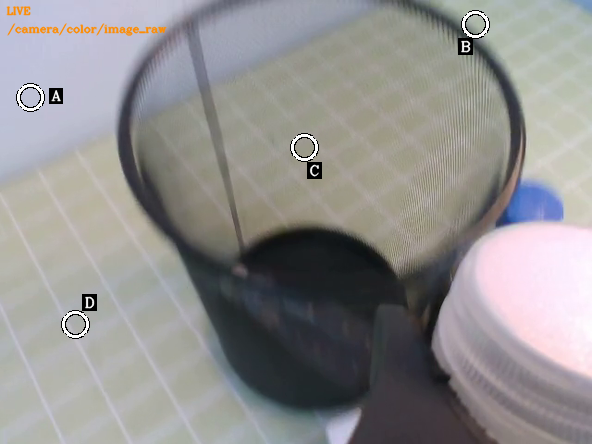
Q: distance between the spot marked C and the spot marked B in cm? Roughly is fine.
About 32 centimeters
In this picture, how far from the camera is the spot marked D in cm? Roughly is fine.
About 56 centimeters
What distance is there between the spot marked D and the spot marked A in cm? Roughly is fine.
About 26 centimeters
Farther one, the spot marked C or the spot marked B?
The spot marked B
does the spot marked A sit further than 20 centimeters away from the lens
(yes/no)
Yes
